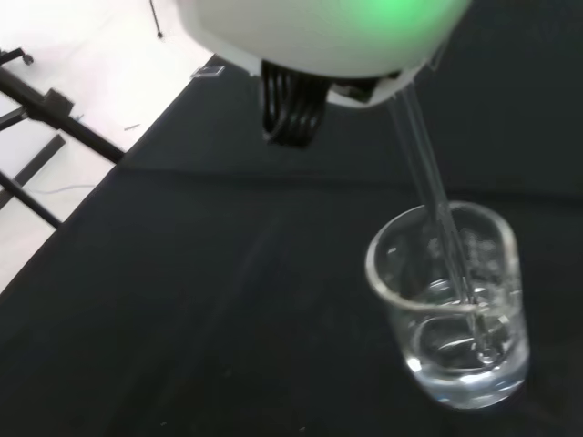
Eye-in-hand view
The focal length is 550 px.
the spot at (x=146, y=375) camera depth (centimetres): 40.1
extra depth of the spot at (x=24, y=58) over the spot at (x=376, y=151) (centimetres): 298.7
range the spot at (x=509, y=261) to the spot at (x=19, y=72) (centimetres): 367.2
